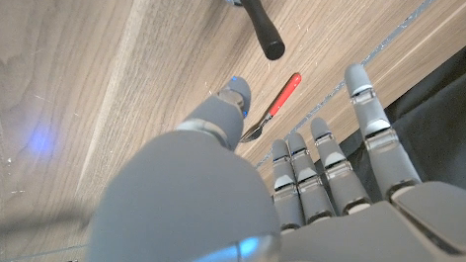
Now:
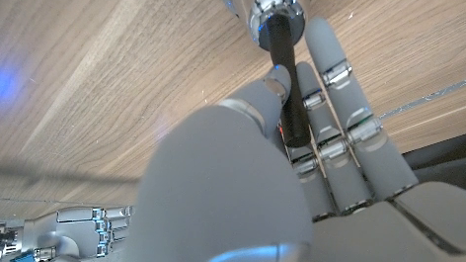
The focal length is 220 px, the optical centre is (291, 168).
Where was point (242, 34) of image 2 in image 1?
[225, 13]
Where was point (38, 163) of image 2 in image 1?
[91, 200]
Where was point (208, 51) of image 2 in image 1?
[201, 41]
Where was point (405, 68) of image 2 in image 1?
[371, 1]
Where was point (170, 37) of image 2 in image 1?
[169, 37]
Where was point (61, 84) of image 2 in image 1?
[97, 111]
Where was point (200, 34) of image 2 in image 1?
[192, 26]
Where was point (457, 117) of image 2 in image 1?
[440, 36]
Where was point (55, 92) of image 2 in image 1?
[94, 121]
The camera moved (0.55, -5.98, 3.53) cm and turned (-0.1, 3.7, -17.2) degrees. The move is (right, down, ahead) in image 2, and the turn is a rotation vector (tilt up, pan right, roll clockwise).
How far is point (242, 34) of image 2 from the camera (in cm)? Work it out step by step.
In image 1: (225, 13)
Lens distortion: small, but non-square pixels can throw off triangulation
Depth: about 20.7 cm
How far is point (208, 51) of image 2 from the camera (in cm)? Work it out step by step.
In image 1: (201, 41)
Lens distortion: small, but non-square pixels can throw off triangulation
Depth: about 22.0 cm
